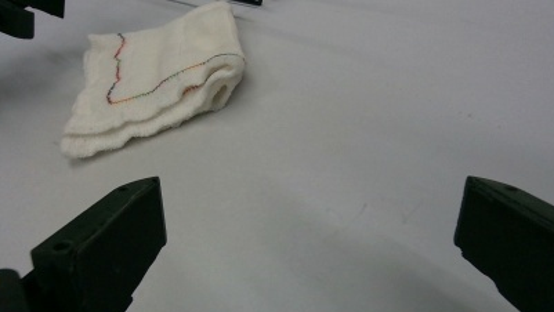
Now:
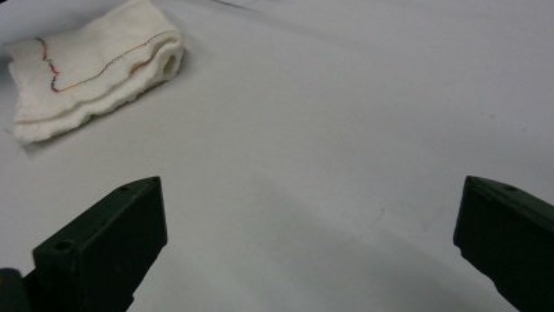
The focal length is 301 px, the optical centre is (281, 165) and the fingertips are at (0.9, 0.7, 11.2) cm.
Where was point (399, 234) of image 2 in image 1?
[380, 226]
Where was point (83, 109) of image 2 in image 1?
[128, 130]
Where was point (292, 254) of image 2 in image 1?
[280, 248]
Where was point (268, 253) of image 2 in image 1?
[259, 248]
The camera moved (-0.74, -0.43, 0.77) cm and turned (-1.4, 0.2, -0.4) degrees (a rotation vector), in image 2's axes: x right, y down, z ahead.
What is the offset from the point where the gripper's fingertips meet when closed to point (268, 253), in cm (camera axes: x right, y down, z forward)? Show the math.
In image 1: (259, 248)
Lens distortion: small
Without the rotation = (259, 248) rotated by (1.4, -0.2, 0.4) degrees = (258, 240)
Shift in y = 240 − 253 = -13 px
Pixels from centre = 240 − 165 = 75 px
Depth = (focal length × move down − pixels from centre × move ahead) / shift = (301 × (-0.43) − 75 × 0.77) / (-13) = (-129.43 − 57.75) / (-13) = -187.18 / (-13) = 14.4 cm
Right of the camera = (x − centre x) × depth / focal length = (268 − 281) × 14.4 / 301 = -0.6 cm
Down from the camera = (y − centre y) × depth / focal length = (253 − 165) × 14.4 / 301 = 4.2 cm
From the fingertips = (right, down, depth) − fingertips = (-0.6, 4.2, 14.4) − (0.9, 0.7, 11.2) = (-1.5, 3.5, 3.2) cm
Is that point where the fingertips would close? no
